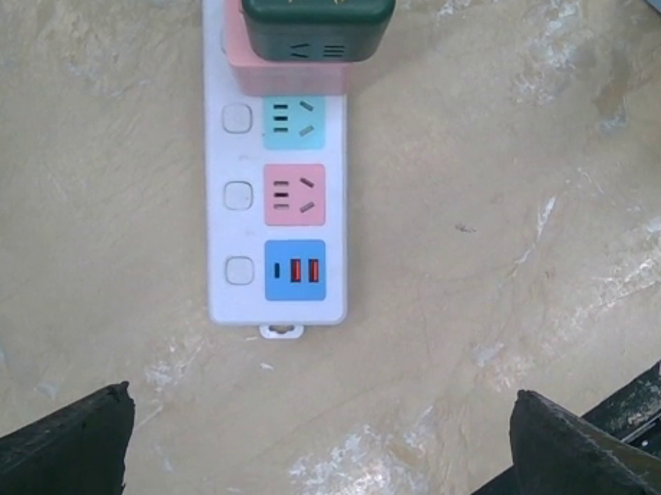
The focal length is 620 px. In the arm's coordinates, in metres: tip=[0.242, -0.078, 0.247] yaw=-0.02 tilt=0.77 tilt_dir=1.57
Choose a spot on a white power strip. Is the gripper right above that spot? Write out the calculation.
White power strip: at (275, 134)
Going straight down, the gripper lands at: (341, 316)
Error right in the image: about -0.037 m
Error up in the image: about 0.100 m
Image right, in the arm's axes = (cos(yaw), sin(yaw)) = (cos(-0.02), sin(-0.02)) = (1.000, -0.020)
Image up, in the arm's axes = (-sin(yaw), cos(yaw)) = (0.020, 1.000)
Move = error right * image right + error up * image up = -0.037 * (1.000, -0.020) + 0.100 * (0.020, 1.000) = (-0.035, 0.101) m
Goal = tip + move = (0.242, -0.078) + (-0.035, 0.101) = (0.207, 0.023) m
Length of the move = sqrt((-0.035)^2 + 0.101^2) = 0.107 m
Lined up (within 0.02 m)? 0.107 >= 0.02, so no
